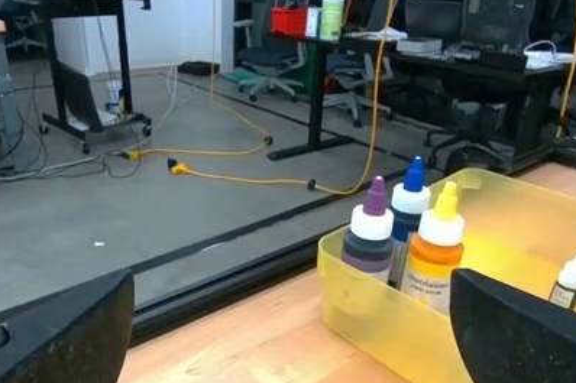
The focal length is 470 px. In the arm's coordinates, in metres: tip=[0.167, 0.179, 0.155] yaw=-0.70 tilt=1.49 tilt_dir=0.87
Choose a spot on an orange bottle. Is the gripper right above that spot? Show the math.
Orange bottle: pixel (436, 255)
Going straight down, the gripper lands: below the image
Offset right in the image ~ 0.113 m
Offset up in the image ~ 0.172 m
Image right, in the arm's axes = (cos(yaw), sin(yaw)) = (cos(-0.70), sin(-0.70)) = (0.765, -0.644)
Image up, in the arm's axes = (-sin(yaw), cos(yaw)) = (0.644, 0.765)
Move = offset right * image right + offset up * image up = 0.113 * (0.765, -0.644) + 0.172 * (0.644, 0.765) = (0.197, 0.059) m
New position = tip + move = (0.167, 0.179) + (0.197, 0.059) = (0.364, 0.238) m
Distance to move = sqrt(0.197**2 + 0.059**2) = 0.206 m
Lined up (within 0.02 m)? 0.206 >= 0.02, so no
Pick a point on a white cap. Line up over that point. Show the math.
White cap: pixel (371, 227)
Going straight down, the gripper lands: below the image
Offset right in the image ~ 0.072 m
Offset up in the image ~ 0.186 m
Image right, in the arm's axes = (cos(yaw), sin(yaw)) = (cos(-0.70), sin(-0.70)) = (0.765, -0.644)
Image up, in the arm's axes = (-sin(yaw), cos(yaw)) = (0.644, 0.765)
Move = offset right * image right + offset up * image up = 0.072 * (0.765, -0.644) + 0.186 * (0.644, 0.765) = (0.175, 0.096) m
New position = tip + move = (0.167, 0.179) + (0.175, 0.096) = (0.342, 0.275) m
Distance to move = sqrt(0.175**2 + 0.096**2) = 0.200 m
Lined up already (within 0.02 m)? 0.200 >= 0.02, so no
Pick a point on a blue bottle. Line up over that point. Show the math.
Blue bottle: pixel (410, 205)
Going straight down, the gripper lands: below the image
Offset right in the image ~ 0.109 m
Offset up in the image ~ 0.223 m
Image right, in the arm's axes = (cos(yaw), sin(yaw)) = (cos(-0.70), sin(-0.70)) = (0.765, -0.644)
Image up, in the arm's axes = (-sin(yaw), cos(yaw)) = (0.644, 0.765)
Move = offset right * image right + offset up * image up = 0.109 * (0.765, -0.644) + 0.223 * (0.644, 0.765) = (0.227, 0.100) m
New position = tip + move = (0.167, 0.179) + (0.227, 0.100) = (0.394, 0.279) m
Distance to move = sqrt(0.227**2 + 0.100**2) = 0.248 m
Lined up already (within 0.02 m)? 0.248 >= 0.02, so no
